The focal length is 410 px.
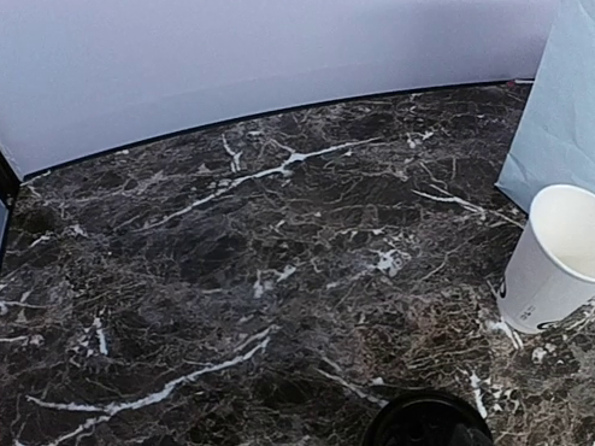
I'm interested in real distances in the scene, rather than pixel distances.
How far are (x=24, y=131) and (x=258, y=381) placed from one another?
432 mm

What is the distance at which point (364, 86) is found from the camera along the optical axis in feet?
1.791

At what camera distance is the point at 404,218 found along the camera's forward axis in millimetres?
396

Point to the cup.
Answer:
(565, 259)

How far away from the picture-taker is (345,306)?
0.340 metres

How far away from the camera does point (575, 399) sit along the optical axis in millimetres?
269

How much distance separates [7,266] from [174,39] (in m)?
0.317

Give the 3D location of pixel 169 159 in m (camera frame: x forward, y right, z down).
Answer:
(0.465, -0.150, -0.074)

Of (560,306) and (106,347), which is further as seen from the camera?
(106,347)

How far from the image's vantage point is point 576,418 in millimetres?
258

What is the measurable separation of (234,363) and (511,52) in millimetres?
585

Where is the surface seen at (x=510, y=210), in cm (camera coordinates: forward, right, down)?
(39.8, 22.5, -1.5)

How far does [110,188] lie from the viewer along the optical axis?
0.442m

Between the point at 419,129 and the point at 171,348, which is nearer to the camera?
the point at 171,348

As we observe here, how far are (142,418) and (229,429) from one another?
0.232ft

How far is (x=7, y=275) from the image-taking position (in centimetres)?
37.3

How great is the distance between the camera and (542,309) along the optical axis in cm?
26.9

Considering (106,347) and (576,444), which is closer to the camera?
(576,444)
